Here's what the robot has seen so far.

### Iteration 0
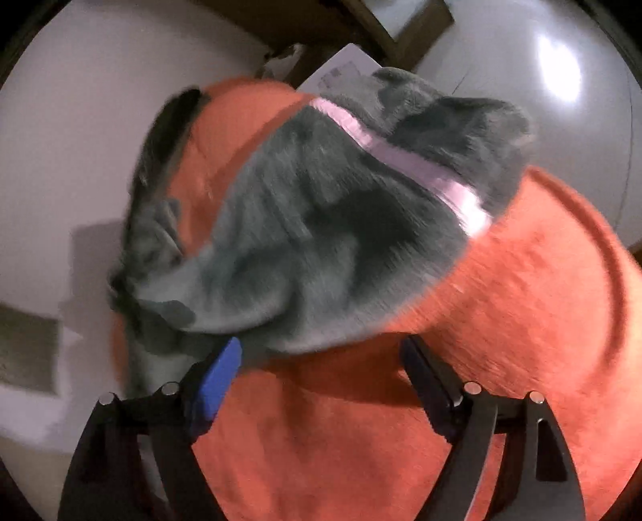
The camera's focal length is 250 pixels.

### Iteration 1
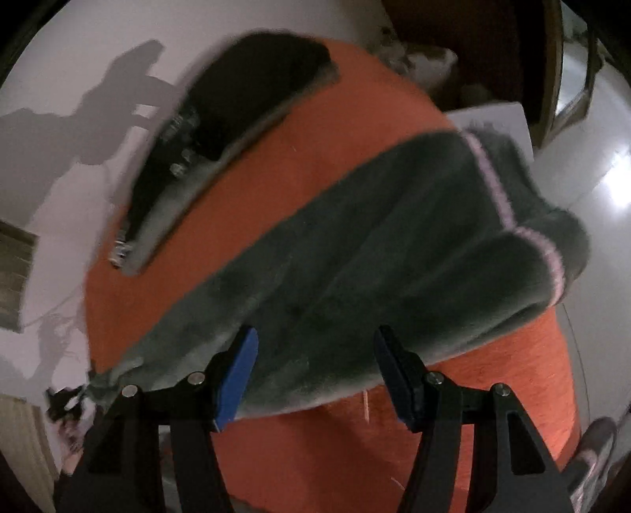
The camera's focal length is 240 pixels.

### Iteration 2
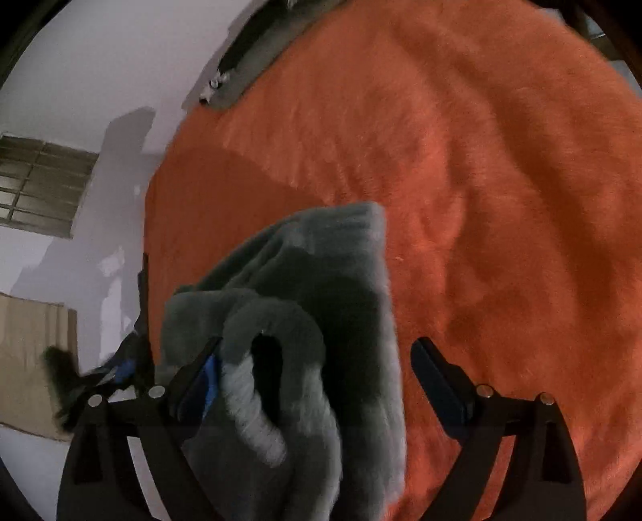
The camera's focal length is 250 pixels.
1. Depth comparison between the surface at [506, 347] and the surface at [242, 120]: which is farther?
the surface at [242, 120]
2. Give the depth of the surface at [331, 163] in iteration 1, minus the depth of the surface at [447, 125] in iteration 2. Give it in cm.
7.5 cm
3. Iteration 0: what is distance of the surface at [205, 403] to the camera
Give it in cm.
~7.0 cm
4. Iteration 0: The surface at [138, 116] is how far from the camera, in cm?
~73.1 cm
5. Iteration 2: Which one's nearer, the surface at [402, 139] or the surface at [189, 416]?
the surface at [189, 416]
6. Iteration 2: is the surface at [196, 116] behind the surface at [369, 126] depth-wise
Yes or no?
yes
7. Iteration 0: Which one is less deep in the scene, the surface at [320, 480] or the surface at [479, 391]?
the surface at [479, 391]
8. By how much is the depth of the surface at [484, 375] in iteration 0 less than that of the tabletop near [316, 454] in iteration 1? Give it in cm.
8.4 cm
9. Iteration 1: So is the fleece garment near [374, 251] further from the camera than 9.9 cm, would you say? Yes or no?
yes
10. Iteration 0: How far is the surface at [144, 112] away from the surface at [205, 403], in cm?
~129.0 cm
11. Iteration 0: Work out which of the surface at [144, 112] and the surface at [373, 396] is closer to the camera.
the surface at [373, 396]
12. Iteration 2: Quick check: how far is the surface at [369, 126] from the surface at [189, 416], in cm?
~26.4 cm
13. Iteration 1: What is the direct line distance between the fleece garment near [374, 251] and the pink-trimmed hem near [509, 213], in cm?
~12.5 cm
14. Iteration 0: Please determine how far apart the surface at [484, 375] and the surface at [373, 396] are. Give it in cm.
~6.2 cm
